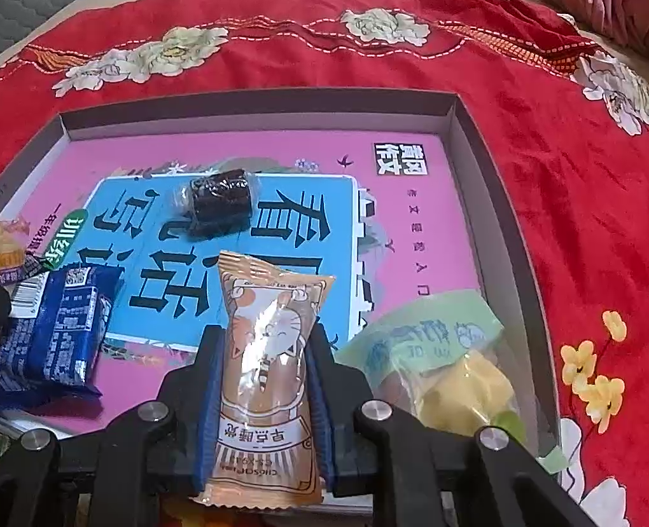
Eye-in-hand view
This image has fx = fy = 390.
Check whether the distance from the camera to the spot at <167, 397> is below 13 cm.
Yes.
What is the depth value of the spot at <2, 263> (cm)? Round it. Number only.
13
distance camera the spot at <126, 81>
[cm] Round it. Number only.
31
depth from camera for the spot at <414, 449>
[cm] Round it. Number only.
7
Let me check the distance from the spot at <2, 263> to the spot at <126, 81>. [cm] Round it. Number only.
27
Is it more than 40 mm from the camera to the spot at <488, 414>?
Yes.
